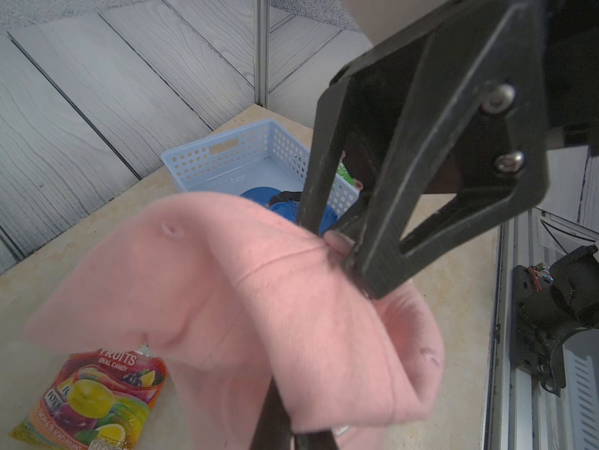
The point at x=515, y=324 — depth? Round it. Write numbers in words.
seventeen inches
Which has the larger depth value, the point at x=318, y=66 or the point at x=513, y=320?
the point at x=318, y=66
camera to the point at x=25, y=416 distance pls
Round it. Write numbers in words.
ten inches
